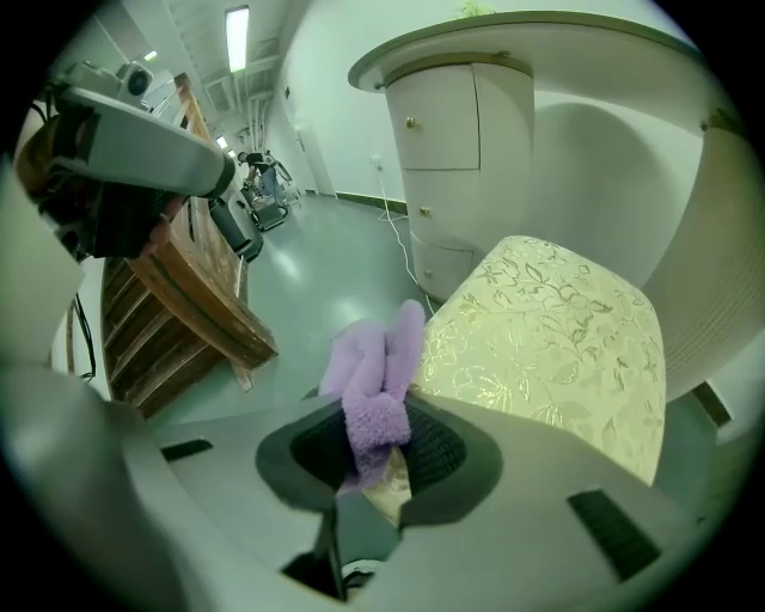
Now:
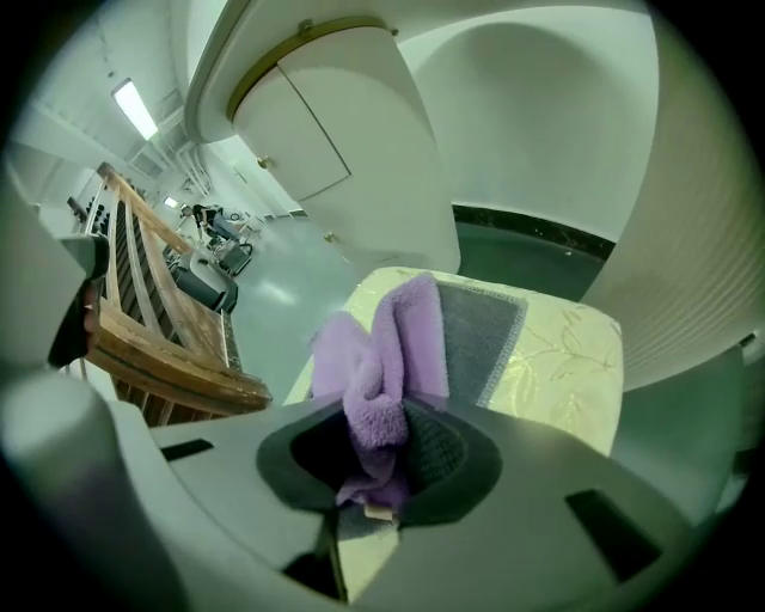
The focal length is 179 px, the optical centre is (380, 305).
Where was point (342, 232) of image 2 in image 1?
[439, 211]
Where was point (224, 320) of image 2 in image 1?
[242, 266]
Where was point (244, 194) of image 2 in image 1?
[294, 162]
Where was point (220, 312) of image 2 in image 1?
[240, 257]
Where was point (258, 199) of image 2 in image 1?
[308, 171]
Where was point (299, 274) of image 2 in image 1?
[336, 248]
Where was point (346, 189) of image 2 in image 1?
[468, 177]
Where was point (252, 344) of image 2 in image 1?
[267, 297]
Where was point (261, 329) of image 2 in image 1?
[281, 285]
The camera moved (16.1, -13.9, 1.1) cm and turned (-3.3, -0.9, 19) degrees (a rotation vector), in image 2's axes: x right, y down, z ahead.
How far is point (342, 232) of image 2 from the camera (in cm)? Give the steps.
In image 1: (439, 211)
Lens distortion: too large to triangulate
Estimated depth ~ 40.2 cm
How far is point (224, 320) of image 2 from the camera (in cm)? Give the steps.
In image 1: (242, 266)
Lens distortion: too large to triangulate
Estimated depth ~ 127.2 cm
